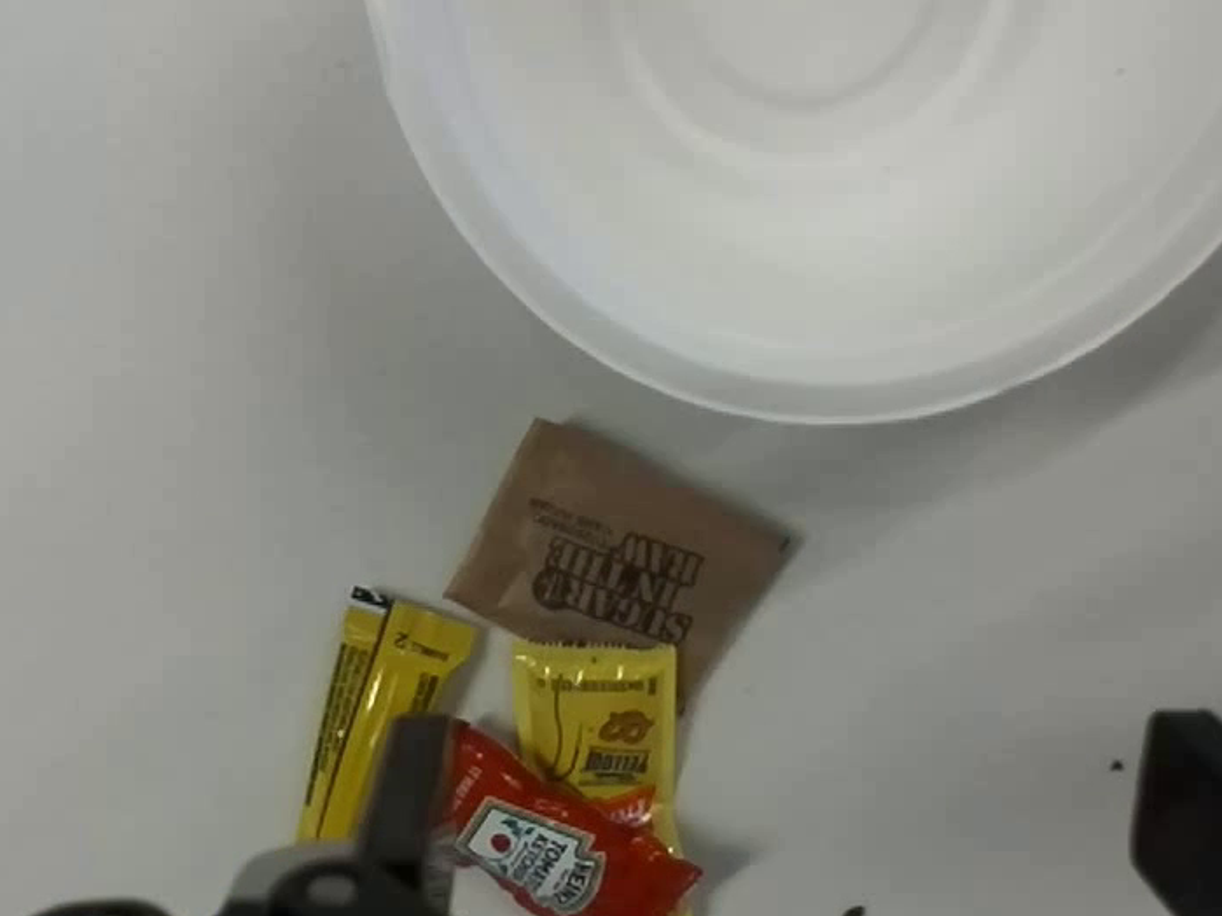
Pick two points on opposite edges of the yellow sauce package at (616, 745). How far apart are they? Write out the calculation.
Actual size: about 3.7 cm
Endpoints: (517, 747), (674, 744)
Size in the image = sqrt((674 - 517)^2 + (747 - 744)^2) = 157 px
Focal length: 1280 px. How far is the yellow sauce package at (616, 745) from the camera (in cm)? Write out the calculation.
Distance from the camera = focal length * actual size / size in the image = 1280 * 3.7 / 157 = 30.2 cm
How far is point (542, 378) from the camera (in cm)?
27.8
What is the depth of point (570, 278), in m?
0.22
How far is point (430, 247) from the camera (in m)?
0.27
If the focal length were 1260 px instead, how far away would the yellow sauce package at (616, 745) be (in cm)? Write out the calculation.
Distance from the camera = focal length * actual size / size in the image = 1260 * 3.7 / 157 = 29.7 cm
